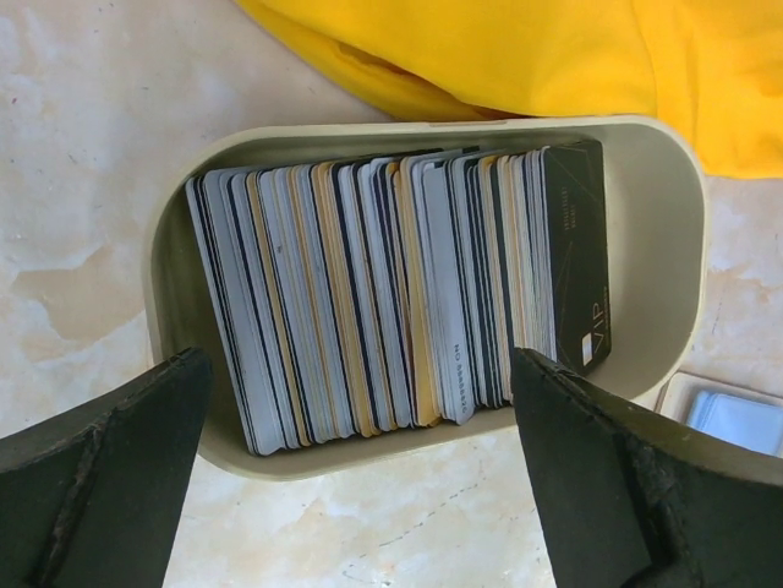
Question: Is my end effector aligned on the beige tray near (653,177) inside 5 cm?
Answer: no

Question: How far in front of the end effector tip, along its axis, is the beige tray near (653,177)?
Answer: 0.078 m

